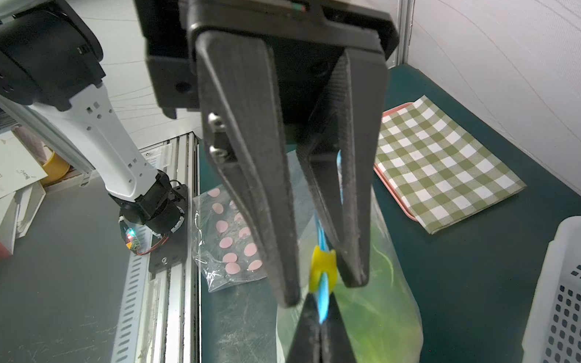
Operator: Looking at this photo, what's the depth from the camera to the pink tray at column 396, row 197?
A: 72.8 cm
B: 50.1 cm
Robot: B
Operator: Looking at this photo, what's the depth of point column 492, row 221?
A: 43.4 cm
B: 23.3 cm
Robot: A
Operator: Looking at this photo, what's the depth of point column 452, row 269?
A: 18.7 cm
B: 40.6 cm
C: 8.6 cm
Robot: B
